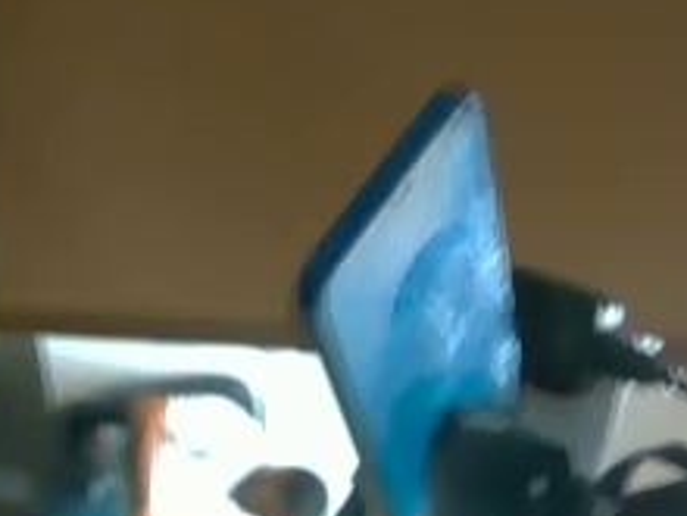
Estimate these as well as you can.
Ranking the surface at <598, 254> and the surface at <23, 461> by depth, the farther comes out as the surface at <23, 461>.
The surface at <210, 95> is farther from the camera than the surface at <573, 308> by 487 mm.
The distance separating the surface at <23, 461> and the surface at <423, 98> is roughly 2158 mm.
